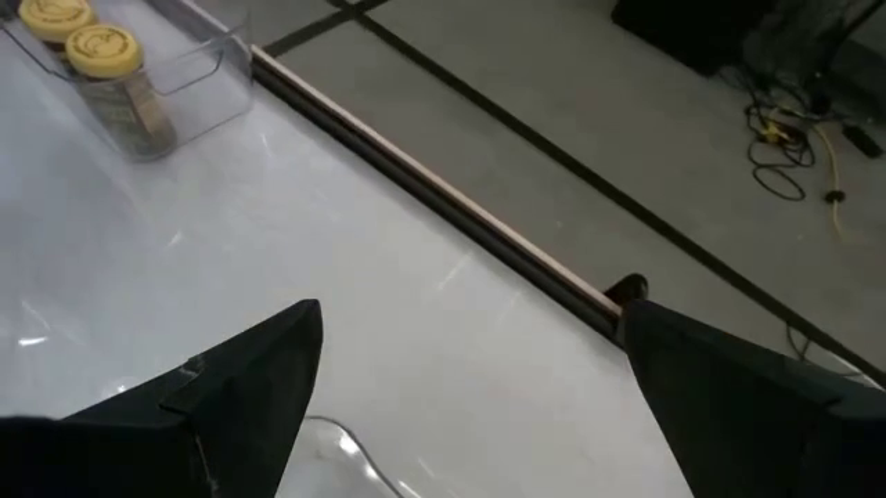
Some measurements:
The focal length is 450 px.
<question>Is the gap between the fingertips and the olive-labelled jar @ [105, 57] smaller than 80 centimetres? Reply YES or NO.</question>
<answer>YES</answer>
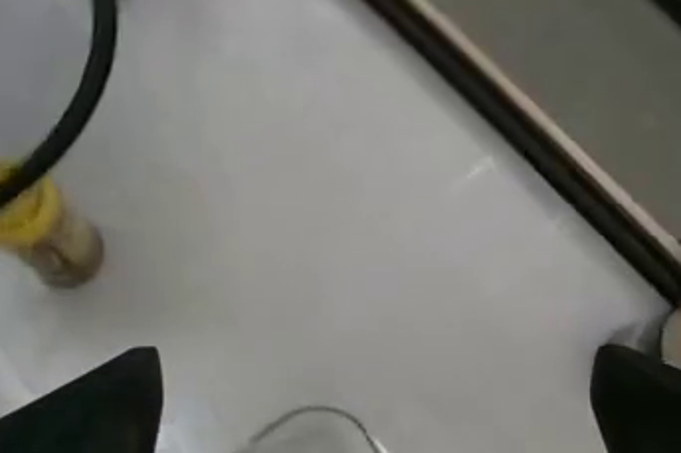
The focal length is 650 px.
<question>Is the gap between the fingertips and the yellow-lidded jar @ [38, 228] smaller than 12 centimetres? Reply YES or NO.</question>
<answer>NO</answer>
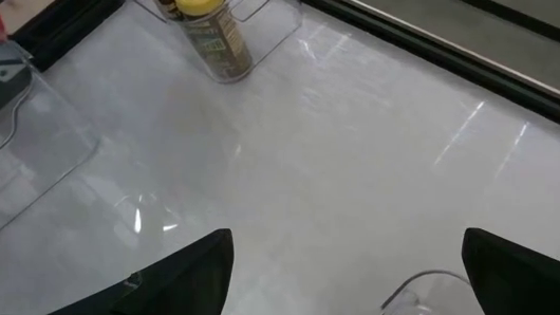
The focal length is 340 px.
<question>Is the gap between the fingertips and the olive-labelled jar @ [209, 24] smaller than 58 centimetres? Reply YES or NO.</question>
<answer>YES</answer>
